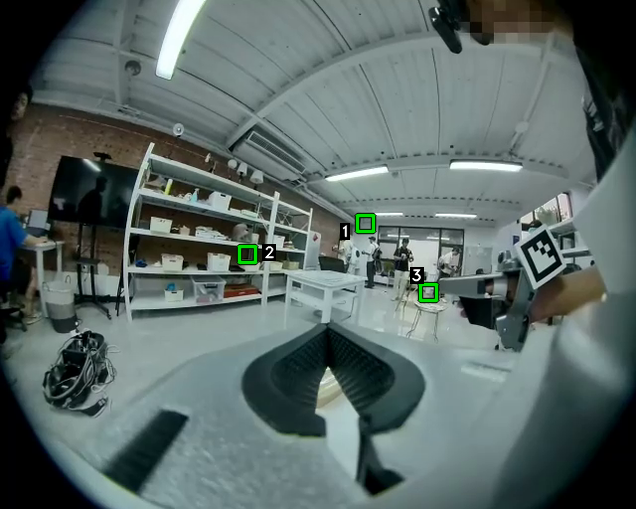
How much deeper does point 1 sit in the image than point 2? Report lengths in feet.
12.7

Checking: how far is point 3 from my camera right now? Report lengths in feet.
15.4

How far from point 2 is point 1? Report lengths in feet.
17.7

